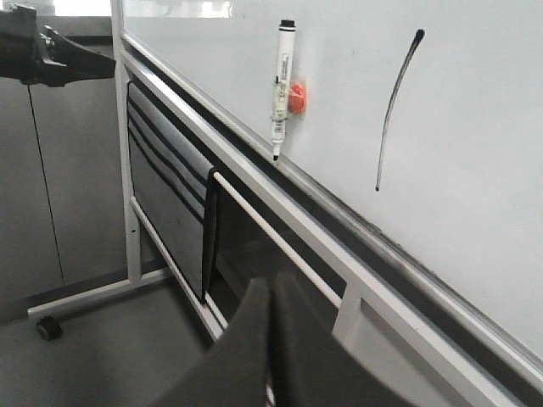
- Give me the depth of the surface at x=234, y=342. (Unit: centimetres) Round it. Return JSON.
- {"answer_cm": 8}
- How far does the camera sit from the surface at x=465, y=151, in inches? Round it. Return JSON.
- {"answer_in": 11}
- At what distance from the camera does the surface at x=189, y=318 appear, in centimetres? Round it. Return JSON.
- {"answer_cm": 138}
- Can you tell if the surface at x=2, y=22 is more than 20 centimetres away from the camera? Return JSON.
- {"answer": true}
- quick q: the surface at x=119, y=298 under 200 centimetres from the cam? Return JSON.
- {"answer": true}
